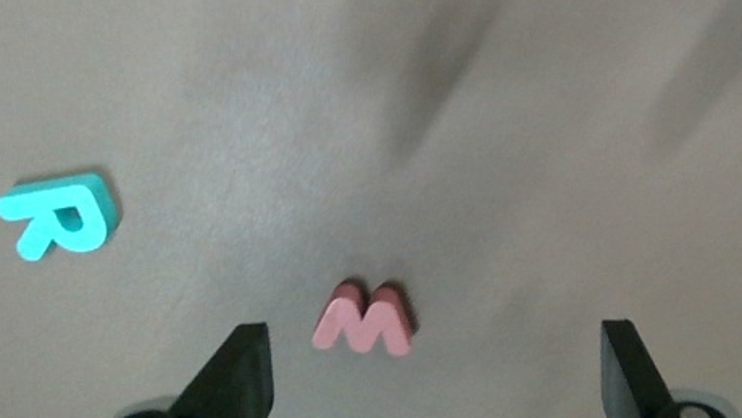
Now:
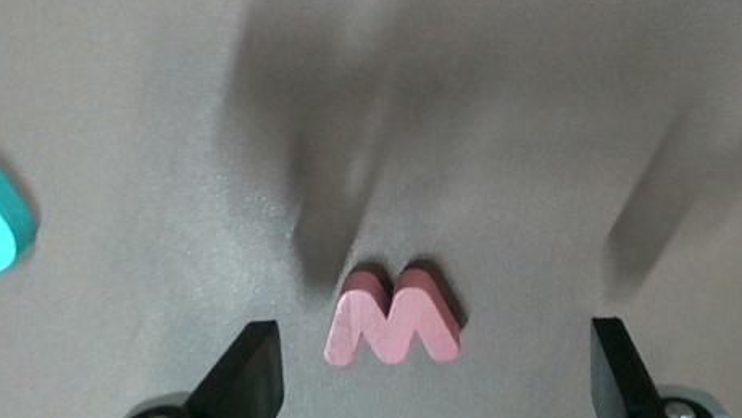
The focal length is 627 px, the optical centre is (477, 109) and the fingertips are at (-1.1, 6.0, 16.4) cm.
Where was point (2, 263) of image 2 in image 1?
[96, 243]
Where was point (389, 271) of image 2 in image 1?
[368, 288]
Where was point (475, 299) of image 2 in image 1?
[427, 314]
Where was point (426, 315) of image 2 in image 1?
[390, 322]
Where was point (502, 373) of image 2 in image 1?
[439, 369]
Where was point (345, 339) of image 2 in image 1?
[330, 331]
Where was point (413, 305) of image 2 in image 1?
[382, 314]
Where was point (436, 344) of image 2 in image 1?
[394, 342]
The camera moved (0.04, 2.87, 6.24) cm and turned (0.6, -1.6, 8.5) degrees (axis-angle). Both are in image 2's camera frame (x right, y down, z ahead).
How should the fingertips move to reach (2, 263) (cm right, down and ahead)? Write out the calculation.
Same point in image 1: (96, 243)
Lens distortion: small
Without the rotation = (96, 243) rotated by (-0.6, 1.6, -8.5) degrees = (143, 301)
Disparity in x = 143 - 2 = 141 px
Pixels from centre = 143 - 477 = -334 px
Depth = (focal length · move right - pixels from centre · move ahead) / disparity = (627 · 0.04 - (-334) · 6.24) / 141 = (25.08 - (-2084.16)) / 141 = 2109.24 / 141 = 15.0 cm
Right of the camera ≈ -11.5 cm
Down from the camera ≈ 3.8 cm
Offset = (right, down, depth) - fingertips = (-11.5, 3.8, 15.0) - (-1.1, 6.0, 16.4) = (-10.4, -2.2, -1.4) cm
Between the fingers? no
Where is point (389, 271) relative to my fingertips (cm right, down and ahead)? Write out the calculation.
Same point in image 1: (368, 288)
Lens distortion: small
Without the rotation = (368, 288) rotated by (-0.6, 1.6, -8.5) degrees = (414, 307)
Disparity in y = 307 - 271 = 36 px
Pixels from centre = 307 - 109 = 198 px
Depth = (focal length · move down - pixels from centre · move ahead) / disparity = (627 · 2.87 - 198 · 6.24) / 36 = (1799.49 - 1235.52) / 36 = 563.97 / 36 = 15.7 cm
Right of the camera = (x - centre x) · depth / focal length = (389 - 477) · 15.7 / 627 = -2.2 cm
Down from the camera = (y - centre y) · depth / focal length = (271 - 109) · 15.7 / 627 = 4.1 cm
Offset = (right, down, depth) - fingertips = (-2.2, 4.1, 15.7) - (-1.1, 6.0, 16.4) = (-1.1, -1.9, -0.7) cm
Between the fingers? no
